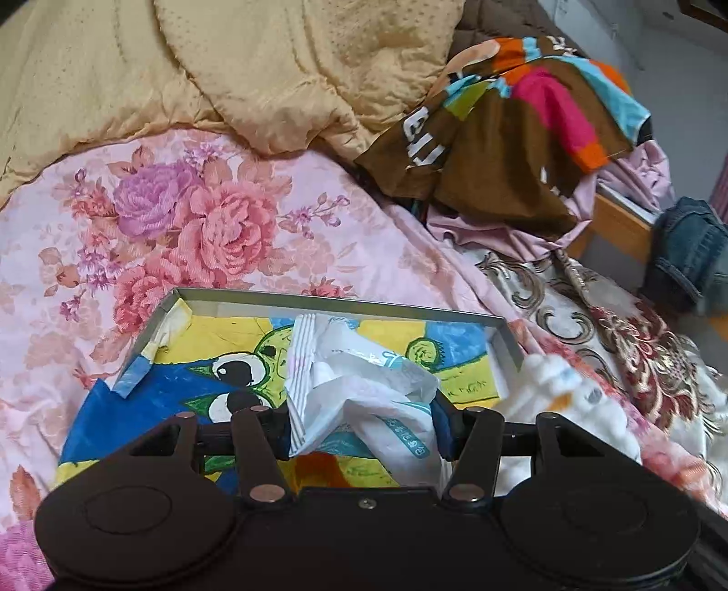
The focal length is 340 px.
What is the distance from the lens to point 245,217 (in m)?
0.403

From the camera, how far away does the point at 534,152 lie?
364 mm

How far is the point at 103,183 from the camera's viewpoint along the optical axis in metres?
0.322

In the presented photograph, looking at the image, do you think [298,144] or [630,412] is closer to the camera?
[630,412]

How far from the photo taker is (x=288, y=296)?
1.055 ft

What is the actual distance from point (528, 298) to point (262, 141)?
0.408 metres

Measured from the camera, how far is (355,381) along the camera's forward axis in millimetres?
122

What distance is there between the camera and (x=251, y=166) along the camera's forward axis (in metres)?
0.429

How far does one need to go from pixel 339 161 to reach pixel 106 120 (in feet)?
1.216

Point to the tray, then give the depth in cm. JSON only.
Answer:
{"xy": [510, 339], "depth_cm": 32.0}

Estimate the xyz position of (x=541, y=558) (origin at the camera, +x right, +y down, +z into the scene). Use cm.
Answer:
(2.9, 4.0, 4.0)

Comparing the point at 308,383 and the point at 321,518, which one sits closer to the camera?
the point at 321,518

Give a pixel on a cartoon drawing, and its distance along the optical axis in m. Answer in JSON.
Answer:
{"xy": [137, 409], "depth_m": 0.217}

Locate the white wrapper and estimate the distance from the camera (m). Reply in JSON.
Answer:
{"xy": [364, 387], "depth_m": 0.122}

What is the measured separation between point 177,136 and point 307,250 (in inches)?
10.83

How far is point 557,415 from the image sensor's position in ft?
0.282

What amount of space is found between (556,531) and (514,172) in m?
0.427

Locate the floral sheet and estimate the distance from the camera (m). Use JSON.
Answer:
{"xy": [205, 218], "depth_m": 0.374}

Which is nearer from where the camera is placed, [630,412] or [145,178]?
[630,412]

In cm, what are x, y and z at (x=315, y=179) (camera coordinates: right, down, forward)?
(-7.2, -18.9, 45.0)

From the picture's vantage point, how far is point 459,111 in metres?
0.442
